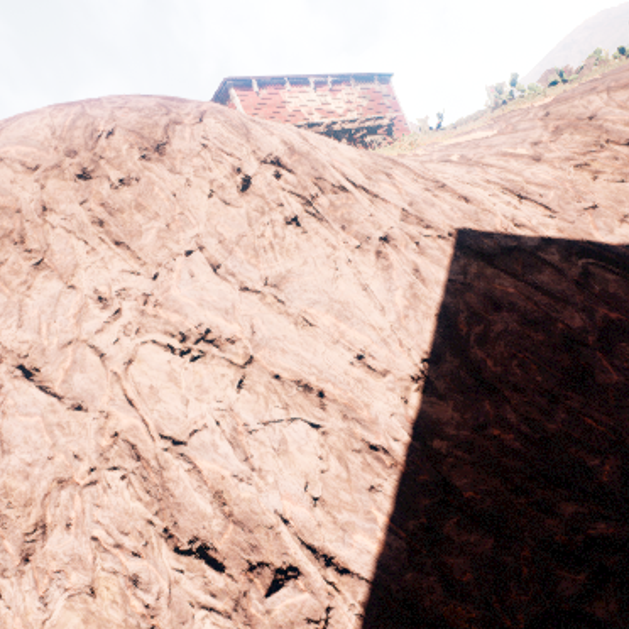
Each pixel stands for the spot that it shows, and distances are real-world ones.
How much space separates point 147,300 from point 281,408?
67.1 inches

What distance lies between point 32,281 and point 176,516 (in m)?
3.02

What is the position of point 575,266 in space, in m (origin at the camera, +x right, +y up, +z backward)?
(2.59, 0.45, -5.48)

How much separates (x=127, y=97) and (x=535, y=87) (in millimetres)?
6357

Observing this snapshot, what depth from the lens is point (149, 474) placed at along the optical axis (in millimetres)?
3770

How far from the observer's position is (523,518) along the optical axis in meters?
3.44

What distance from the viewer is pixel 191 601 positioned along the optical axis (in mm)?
3122

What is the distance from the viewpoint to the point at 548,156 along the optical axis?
23.3 ft

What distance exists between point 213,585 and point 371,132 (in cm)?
2568

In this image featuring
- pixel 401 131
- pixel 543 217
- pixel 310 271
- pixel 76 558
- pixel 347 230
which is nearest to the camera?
pixel 76 558

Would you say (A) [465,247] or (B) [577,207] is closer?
(A) [465,247]

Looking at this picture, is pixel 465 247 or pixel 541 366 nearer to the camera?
pixel 541 366

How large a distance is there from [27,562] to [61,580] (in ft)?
1.01

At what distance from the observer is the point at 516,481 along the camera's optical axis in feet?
12.0

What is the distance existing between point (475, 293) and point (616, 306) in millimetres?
1311

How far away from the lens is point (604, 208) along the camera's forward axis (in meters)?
6.18

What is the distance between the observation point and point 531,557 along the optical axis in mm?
3215

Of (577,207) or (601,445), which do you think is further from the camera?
(577,207)

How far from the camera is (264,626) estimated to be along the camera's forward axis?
299cm

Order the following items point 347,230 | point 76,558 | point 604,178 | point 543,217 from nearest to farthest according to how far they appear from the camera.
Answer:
point 76,558 → point 347,230 → point 543,217 → point 604,178

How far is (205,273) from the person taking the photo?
515cm

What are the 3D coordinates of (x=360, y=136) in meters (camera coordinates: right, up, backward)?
(2.18, 8.28, -26.89)

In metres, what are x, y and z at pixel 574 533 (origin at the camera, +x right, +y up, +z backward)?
(1.65, -1.40, -3.31)
